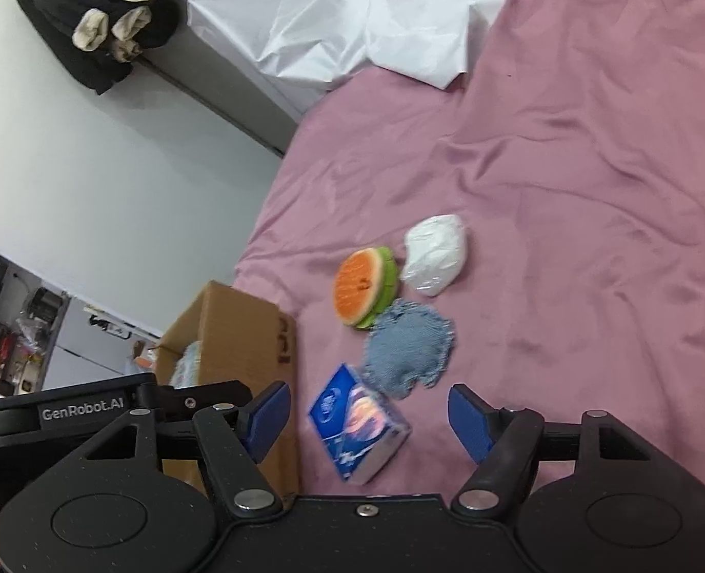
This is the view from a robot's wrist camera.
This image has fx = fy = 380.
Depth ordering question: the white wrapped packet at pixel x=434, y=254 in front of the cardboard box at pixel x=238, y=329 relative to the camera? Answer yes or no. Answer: Yes.
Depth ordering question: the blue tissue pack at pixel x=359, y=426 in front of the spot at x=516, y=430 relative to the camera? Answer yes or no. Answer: No.
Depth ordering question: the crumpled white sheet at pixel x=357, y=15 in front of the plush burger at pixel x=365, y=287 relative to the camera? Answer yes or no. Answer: No.
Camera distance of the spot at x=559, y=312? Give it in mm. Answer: 173 millimetres from the camera.
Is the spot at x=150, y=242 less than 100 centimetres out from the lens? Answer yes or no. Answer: No.
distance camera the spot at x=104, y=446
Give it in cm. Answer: About 6.9 centimetres from the camera.
